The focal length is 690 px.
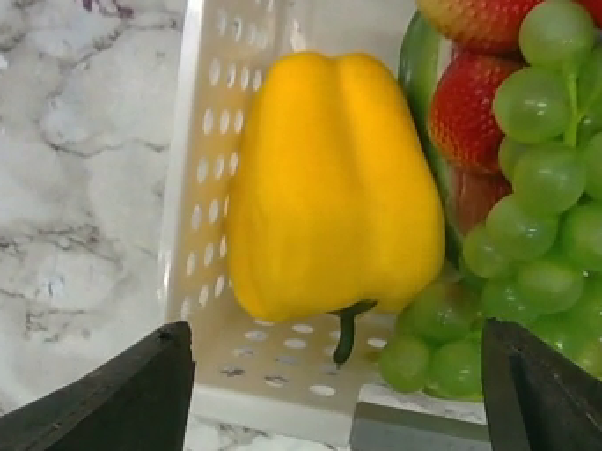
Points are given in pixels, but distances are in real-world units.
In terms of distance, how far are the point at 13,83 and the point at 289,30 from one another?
11.8 centimetres

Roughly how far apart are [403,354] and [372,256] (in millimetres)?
36

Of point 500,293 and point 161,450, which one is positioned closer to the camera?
point 161,450

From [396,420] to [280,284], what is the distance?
0.05 metres

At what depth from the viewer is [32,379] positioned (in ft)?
1.04

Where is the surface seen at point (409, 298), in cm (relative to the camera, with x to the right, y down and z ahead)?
(3.5, 2.3, 21.8)

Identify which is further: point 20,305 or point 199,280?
point 20,305

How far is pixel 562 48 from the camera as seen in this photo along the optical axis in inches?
6.39

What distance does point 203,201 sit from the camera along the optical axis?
0.22 meters

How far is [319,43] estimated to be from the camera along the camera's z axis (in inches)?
10.70

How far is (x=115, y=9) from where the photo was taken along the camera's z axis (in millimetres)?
286

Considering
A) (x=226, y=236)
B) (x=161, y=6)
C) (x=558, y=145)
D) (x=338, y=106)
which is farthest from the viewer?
(x=161, y=6)

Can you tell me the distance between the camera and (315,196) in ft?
0.67

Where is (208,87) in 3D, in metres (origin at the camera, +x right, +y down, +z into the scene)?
(-0.027, -0.041, 0.209)

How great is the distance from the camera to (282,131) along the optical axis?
21.2cm

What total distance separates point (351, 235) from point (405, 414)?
5.8 cm

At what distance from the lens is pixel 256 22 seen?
24.1cm

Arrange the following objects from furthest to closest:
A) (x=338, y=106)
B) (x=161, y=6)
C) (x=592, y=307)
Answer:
1. (x=161, y=6)
2. (x=338, y=106)
3. (x=592, y=307)

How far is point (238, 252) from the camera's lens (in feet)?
0.74

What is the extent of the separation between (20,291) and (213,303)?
4.70 inches

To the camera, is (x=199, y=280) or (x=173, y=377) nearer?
(x=173, y=377)

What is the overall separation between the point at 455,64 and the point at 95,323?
0.635ft

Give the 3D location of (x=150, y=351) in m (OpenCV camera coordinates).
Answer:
(-0.027, 0.023, 0.126)
